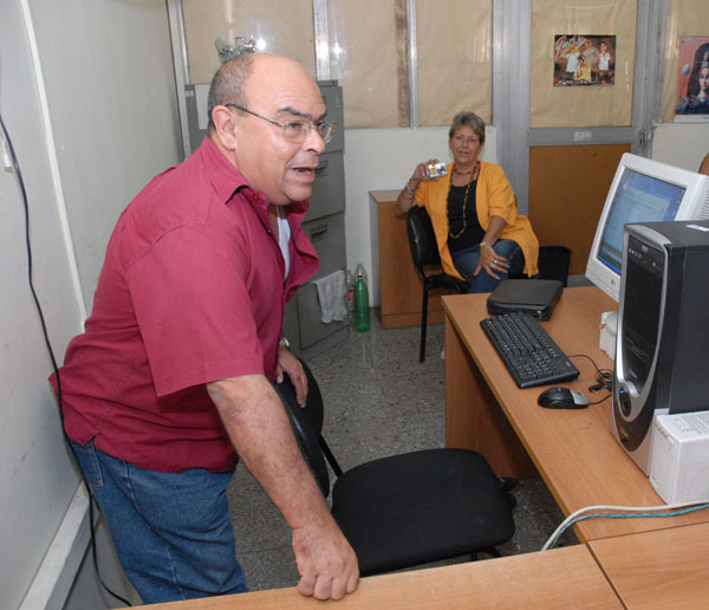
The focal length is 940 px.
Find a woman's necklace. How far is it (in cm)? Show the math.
Pixel: (464, 200)
Edge pixels: (451, 238), (476, 161)
Span in the image = √((476 - 451)² + (238 - 161)²) = 81 px
Real span ≈ 38.0 cm
Distance from the camera = focal length · real span / span in the image = 940 · 38.0 / 81 = 441.0 cm
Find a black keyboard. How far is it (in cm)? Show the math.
Pixel: (527, 350)
Edge pixels: (486, 318), (567, 380)
Span in the image = √((567 - 486)² + (380 - 318)²) = 102 px
Real span ≈ 27.9 cm
Distance from the camera = focal length · real span / span in the image = 940 · 27.9 / 102 = 257.1 cm
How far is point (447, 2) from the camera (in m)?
4.88
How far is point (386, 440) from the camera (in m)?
3.62
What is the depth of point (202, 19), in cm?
468.0
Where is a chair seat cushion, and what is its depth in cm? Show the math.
Pixel: (415, 520)
Edge pixels: (335, 516), (507, 501)
Span in the image = √((507 - 335)² + (516 - 501)²) = 173 px
Real span ≈ 45.7 cm
Distance from the camera = focal length · real span / span in the image = 940 · 45.7 / 173 = 248.3 cm
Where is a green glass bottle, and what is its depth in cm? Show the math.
Pixel: (360, 302)
Edge pixels: (359, 263), (362, 331)
Span in the image = √((362 - 359)² + (331 - 263)²) = 68 px
Real span ≈ 35.7 cm
Distance from the camera = focal length · real span / span in the image = 940 · 35.7 / 68 = 493.5 cm
